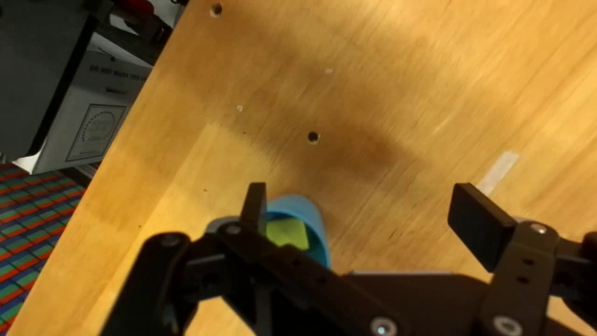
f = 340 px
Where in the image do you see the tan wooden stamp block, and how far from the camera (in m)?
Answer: I'd need a view that shows the tan wooden stamp block, and this one doesn't.
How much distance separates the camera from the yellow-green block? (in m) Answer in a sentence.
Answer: Measured from the camera, the yellow-green block is 0.278 m away.
